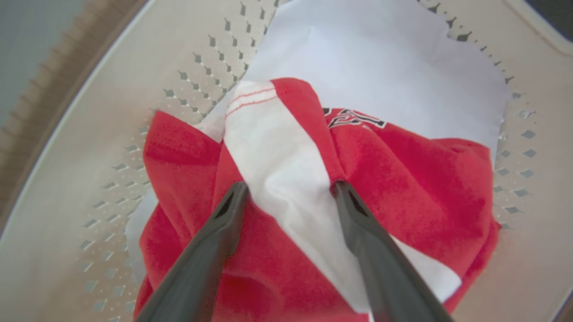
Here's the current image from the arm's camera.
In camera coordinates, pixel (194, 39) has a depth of 12.3 centimetres.
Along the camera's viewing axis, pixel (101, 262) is 13.6 centimetres out.
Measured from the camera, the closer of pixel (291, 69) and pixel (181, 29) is pixel (181, 29).
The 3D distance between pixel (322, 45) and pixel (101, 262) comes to 21.7 centimetres.
